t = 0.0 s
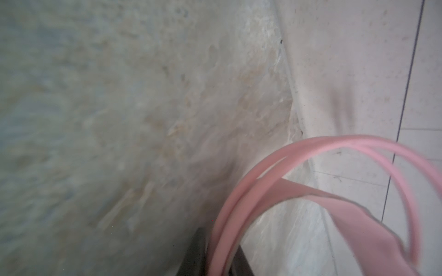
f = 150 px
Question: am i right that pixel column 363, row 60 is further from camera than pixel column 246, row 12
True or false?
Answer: true

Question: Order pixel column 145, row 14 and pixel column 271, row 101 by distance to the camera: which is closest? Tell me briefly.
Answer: That would be pixel column 145, row 14.

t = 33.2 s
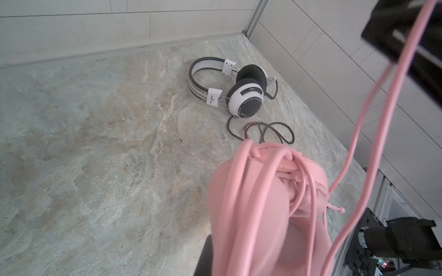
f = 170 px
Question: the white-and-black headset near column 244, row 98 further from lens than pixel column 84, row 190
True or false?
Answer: true

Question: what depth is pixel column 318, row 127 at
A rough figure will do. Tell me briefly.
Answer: It's about 63 cm away.

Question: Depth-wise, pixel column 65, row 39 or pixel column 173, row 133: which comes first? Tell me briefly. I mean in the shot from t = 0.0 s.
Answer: That's pixel column 65, row 39.

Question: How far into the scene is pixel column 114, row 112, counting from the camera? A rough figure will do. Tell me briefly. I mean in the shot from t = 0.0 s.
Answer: Depth: 6 cm.

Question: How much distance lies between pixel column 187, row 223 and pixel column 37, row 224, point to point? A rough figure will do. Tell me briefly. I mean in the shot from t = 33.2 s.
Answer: That's roughly 22 cm.

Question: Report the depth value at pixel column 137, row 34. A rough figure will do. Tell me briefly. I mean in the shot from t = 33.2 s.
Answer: Somewhere near 48 cm.

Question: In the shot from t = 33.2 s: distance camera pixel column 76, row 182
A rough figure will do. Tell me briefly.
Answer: It's 28 cm away.

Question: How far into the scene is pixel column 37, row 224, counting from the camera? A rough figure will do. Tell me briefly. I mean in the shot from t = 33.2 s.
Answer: I'd estimate 24 cm.

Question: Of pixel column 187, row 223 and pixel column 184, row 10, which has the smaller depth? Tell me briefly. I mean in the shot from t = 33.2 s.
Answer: Pixel column 187, row 223 is closer to the camera.

